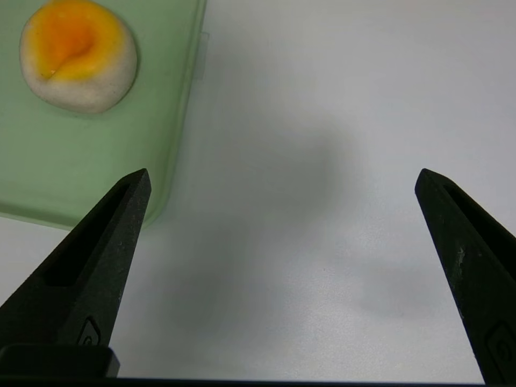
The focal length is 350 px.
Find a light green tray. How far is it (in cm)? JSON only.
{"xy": [11, 157], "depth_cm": 23.1}
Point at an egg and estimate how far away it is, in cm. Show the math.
Pixel: (78, 50)
Endpoints: (20, 56), (136, 56)
Apparent size = 136 - 20 = 116 px
Physical size ≈ 6.4 cm
Distance = focal length · physical size / apparent size = 350 · 6.4 / 116 = 19.3 cm
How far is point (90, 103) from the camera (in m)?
0.205
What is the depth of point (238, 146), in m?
0.222
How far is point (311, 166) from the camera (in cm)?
21.8
